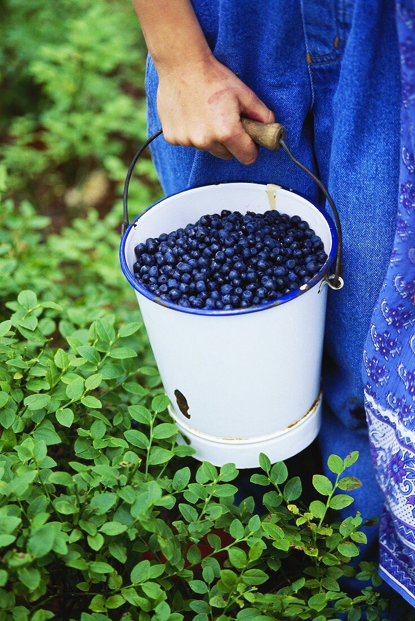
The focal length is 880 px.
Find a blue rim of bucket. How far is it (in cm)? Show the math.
Pixel: (231, 311)
Edge pixels: (122, 271), (335, 254)
Size in pixels = sqrt((335 - 122)^2 + (271 - 254)^2) = 214 px
Actual size: about 18.8 cm
Depth = focal length * actual size / size in pixels = 880 * 18.8 / 214 = 77.3 cm
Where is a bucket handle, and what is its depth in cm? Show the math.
Pixel: (270, 142)
Edge pixels: (147, 140), (335, 205)
Size in pixels = sqrt((335 - 147)^2 + (205 - 140)^2) = 199 px
Actual size: about 17.9 cm
Depth = focal length * actual size / size in pixels = 880 * 17.9 / 199 = 79.2 cm
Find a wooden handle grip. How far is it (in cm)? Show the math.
Pixel: (265, 132)
Edge pixels: (241, 121), (283, 140)
Size in pixels = sqrt((283 - 241)^2 + (140 - 121)^2) = 46 px
Actual size: about 4.1 cm
Depth = focal length * actual size / size in pixels = 880 * 4.1 / 46 = 78.4 cm
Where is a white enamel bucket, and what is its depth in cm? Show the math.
Pixel: (239, 348)
Edge pixels: (243, 119), (251, 467)
Size in pixels = sqrt((251 - 243)^2 + (467 - 119)^2) = 348 px
Actual size: about 32.9 cm
Depth = focal length * actual size / size in pixels = 880 * 32.9 / 348 = 83.2 cm
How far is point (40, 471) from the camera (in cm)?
75.6
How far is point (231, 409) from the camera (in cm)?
83.3
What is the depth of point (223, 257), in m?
0.814
